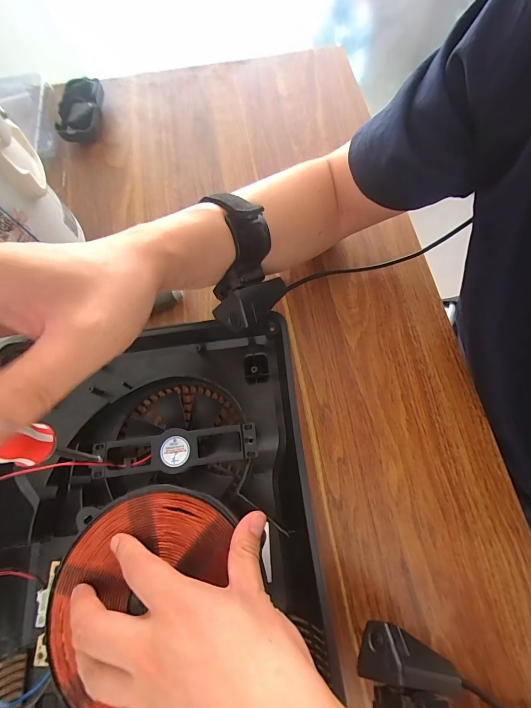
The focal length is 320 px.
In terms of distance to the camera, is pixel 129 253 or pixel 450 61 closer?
pixel 129 253

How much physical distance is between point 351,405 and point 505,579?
0.19 metres

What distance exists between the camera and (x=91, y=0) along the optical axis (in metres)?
0.53

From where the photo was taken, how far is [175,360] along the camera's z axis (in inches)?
12.63

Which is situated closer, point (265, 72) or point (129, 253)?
point (129, 253)

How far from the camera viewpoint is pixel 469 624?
0.868ft

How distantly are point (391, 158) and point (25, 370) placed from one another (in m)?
0.27

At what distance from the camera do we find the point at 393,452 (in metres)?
0.31

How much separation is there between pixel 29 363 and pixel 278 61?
625mm

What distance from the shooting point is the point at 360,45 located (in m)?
1.12

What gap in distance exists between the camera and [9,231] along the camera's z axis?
0.26 m

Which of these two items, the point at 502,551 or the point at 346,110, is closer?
the point at 502,551

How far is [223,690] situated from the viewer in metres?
0.15

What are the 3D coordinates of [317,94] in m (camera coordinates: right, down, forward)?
(0.078, -0.390, 0.478)

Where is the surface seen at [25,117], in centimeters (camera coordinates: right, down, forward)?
(-37.1, -36.6, 49.1)

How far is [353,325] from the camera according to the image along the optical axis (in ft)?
1.17

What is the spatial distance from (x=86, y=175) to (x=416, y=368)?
50.6cm

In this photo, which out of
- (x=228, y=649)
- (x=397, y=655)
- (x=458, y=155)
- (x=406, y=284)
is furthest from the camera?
(x=406, y=284)

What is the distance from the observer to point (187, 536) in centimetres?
24.6

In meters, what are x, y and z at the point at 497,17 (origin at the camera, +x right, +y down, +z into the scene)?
(0.126, -0.182, 0.172)

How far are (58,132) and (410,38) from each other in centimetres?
119.5

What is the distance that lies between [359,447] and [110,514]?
22.6 centimetres

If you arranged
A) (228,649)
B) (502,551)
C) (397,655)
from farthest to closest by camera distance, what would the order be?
1. (502,551)
2. (397,655)
3. (228,649)
